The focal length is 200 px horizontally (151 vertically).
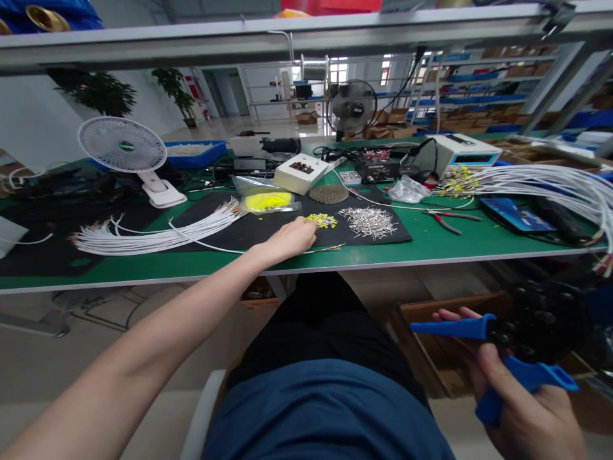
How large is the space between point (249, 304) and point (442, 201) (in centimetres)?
104.9

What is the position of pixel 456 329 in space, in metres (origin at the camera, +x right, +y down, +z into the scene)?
(0.175, 0.153, 0.226)

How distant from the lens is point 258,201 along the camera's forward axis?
61.9 centimetres

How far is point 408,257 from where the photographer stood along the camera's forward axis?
402mm

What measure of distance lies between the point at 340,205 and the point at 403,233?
208 millimetres

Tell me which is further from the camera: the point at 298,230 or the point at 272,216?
the point at 272,216

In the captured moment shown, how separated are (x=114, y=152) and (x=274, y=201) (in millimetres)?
422

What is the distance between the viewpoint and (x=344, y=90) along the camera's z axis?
1.294 m

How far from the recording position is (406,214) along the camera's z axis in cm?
52.4

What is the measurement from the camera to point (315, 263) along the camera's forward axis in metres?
0.400

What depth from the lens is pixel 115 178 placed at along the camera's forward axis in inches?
26.10

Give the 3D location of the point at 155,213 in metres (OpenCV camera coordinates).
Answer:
(-0.465, -0.066, 0.633)

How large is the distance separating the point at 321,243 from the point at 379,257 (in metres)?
0.129

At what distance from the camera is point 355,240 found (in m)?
0.451

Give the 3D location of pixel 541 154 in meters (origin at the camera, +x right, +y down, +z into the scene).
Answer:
(0.699, -0.296, 0.567)

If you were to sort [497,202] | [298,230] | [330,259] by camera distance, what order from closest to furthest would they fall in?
[298,230] → [330,259] → [497,202]

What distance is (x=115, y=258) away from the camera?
0.458 metres

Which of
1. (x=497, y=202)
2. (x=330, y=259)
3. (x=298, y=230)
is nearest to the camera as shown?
(x=298, y=230)

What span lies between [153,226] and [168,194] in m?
0.167

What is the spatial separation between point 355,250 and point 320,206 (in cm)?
22.9

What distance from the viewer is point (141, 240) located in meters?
0.476
